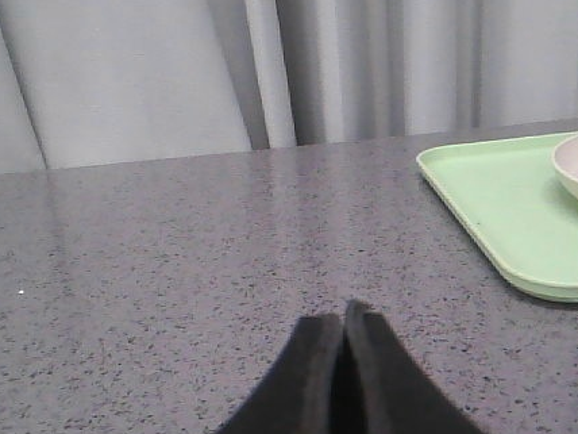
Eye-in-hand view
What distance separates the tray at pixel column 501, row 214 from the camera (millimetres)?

432

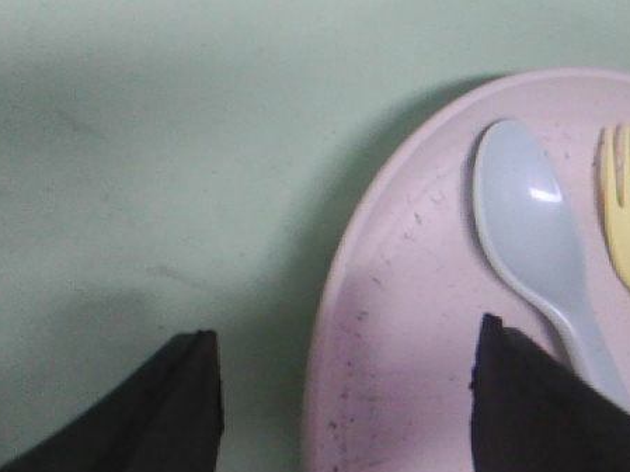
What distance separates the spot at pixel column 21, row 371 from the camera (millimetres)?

146

